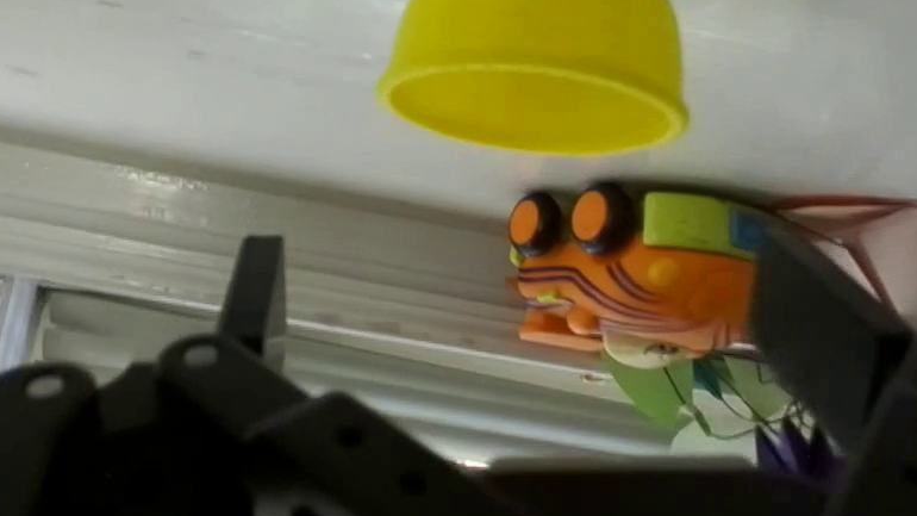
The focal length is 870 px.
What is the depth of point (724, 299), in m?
0.343
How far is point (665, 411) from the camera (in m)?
0.458
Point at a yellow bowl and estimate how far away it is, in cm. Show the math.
Pixel: (535, 61)
Edge pixels: (403, 17), (678, 39)
Size in pixels = √((678 − 403)² + (39 − 17)²) = 276 px
Real size ≈ 5.0 cm
Depth = focal length × real size / size in pixels = 870 × 5.0 / 276 = 15.8 cm
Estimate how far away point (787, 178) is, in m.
0.304
